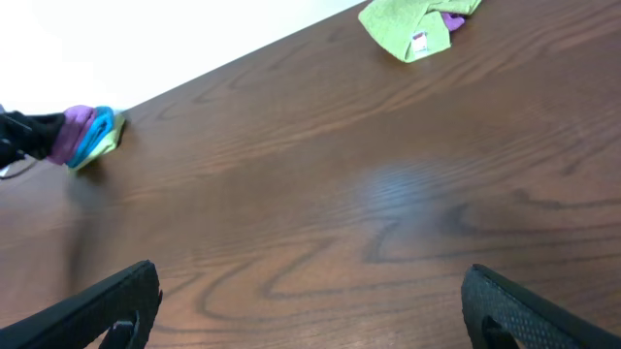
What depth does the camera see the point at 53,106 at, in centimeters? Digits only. 87.5
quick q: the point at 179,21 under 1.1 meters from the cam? yes
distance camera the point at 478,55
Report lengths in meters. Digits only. 0.461
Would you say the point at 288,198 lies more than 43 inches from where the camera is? no
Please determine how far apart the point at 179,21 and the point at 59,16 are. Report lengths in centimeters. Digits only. 26.2
